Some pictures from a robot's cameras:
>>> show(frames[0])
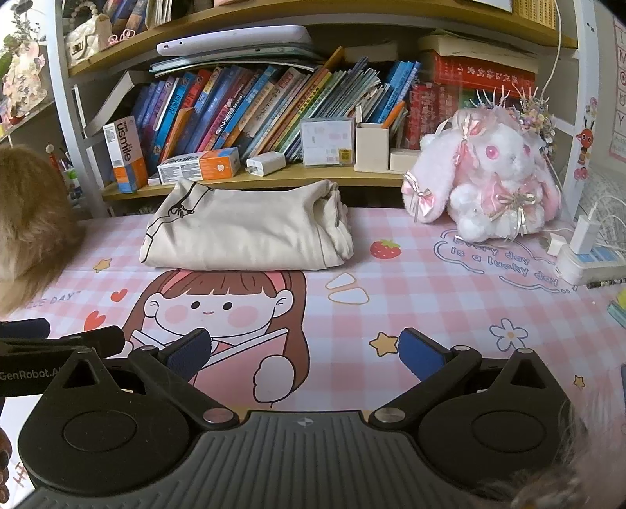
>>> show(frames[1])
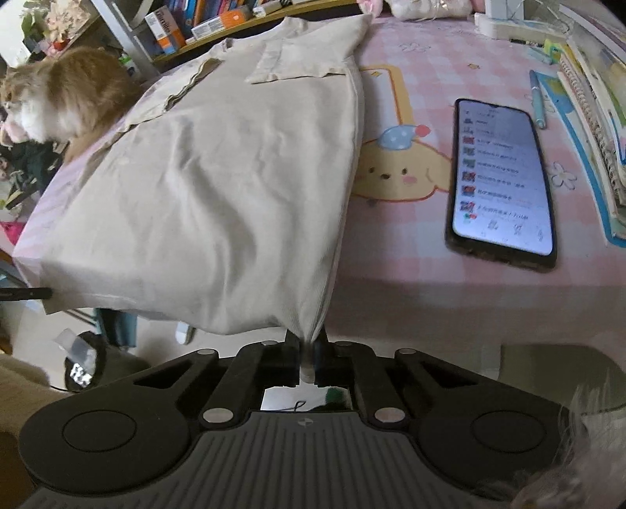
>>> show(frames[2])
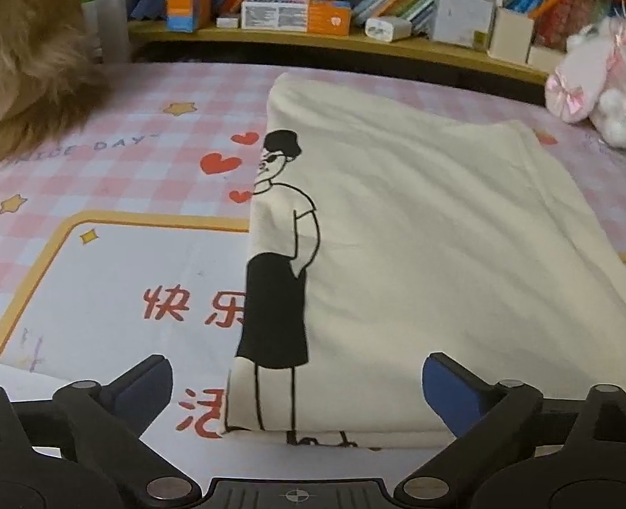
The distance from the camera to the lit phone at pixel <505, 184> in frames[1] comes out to sixteen centimetres.
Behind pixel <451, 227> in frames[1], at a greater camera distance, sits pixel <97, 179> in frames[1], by twenty-one centimetres.
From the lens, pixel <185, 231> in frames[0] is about thirty-two centimetres away.
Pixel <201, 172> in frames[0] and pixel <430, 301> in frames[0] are forty-one centimetres apart.
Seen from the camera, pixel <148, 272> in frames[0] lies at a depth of thirty-four centimetres.
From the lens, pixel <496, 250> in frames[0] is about thirty-two centimetres away.
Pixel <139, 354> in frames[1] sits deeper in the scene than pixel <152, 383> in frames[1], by one hundred five centimetres.
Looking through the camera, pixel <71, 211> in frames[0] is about forty-three centimetres away.
